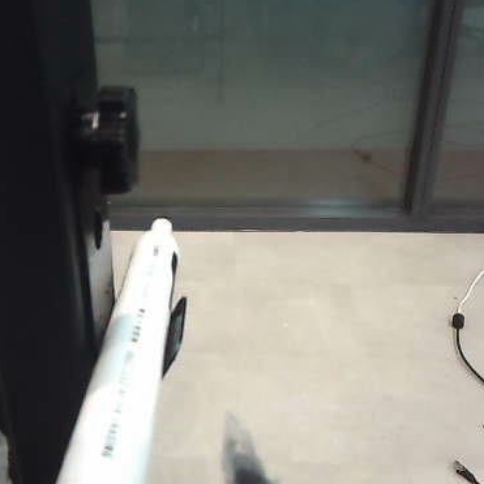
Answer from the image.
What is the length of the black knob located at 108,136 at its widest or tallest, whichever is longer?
about 2.1 cm
